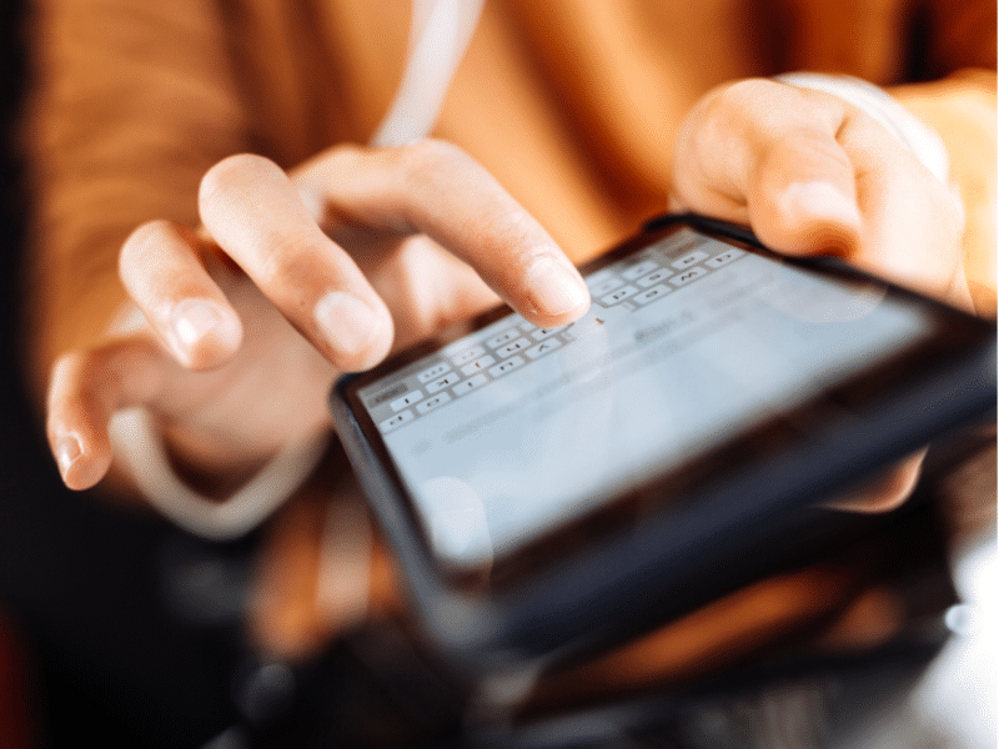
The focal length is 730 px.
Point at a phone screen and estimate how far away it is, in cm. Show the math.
Position in the image: (617, 387)
Opposite edges: (397, 472), (882, 287)
Size in pixels = √((882 - 397)² + (472 - 287)²) = 519 px
Physical size ≈ 11.5 cm
Distance = focal length × physical size / size in pixels = 730 × 11.5 / 519 = 16.2 cm
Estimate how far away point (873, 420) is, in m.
0.133
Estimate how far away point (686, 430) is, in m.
0.145
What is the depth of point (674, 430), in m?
0.146
